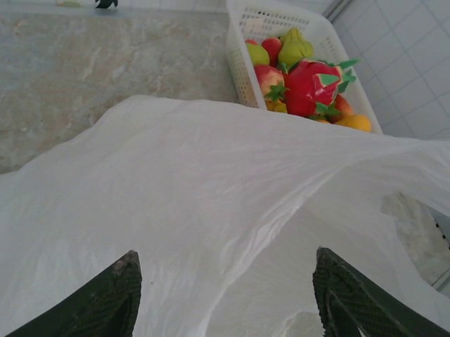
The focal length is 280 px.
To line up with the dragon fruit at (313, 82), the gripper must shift right.
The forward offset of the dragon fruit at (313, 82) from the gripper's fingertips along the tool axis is 0.392 m.
